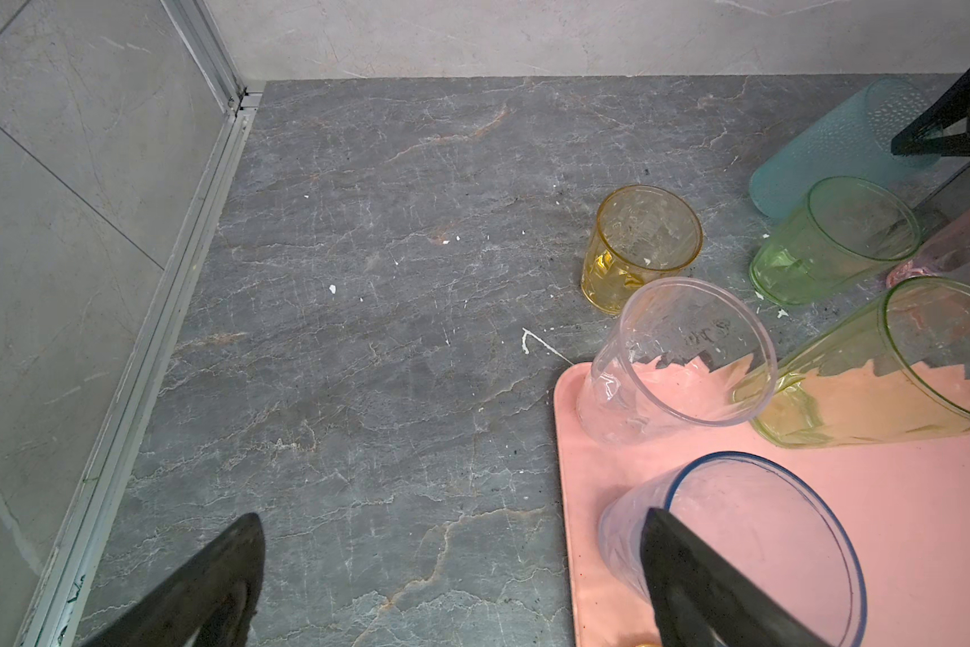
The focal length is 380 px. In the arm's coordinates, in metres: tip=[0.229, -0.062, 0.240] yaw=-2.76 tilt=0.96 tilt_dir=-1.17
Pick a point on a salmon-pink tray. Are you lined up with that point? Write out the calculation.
Salmon-pink tray: at (900, 492)
Where the gripper would land, going straight down: (458, 542)
Offset right in the picture: about 0.353 m
Offset up in the picture: about 0.030 m
Picture right, in the arm's axes = (cos(yaw), sin(yaw)) = (cos(-2.76), sin(-2.76)) = (-0.928, -0.372)
Picture up, in the arm's axes = (-sin(yaw), cos(yaw)) = (0.372, -0.928)
Move = offset right * picture right + offset up * picture up = 0.353 * (-0.928, -0.372) + 0.030 * (0.372, -0.928) = (-0.316, -0.159) m
Target = tip + move = (0.229, -0.062) + (-0.316, -0.159) = (-0.087, -0.221) m
Distance to move = sqrt((-0.316)^2 + (-0.159)^2) = 0.354 m
Lined up (within 0.02 m)? 0.354 >= 0.02, so no
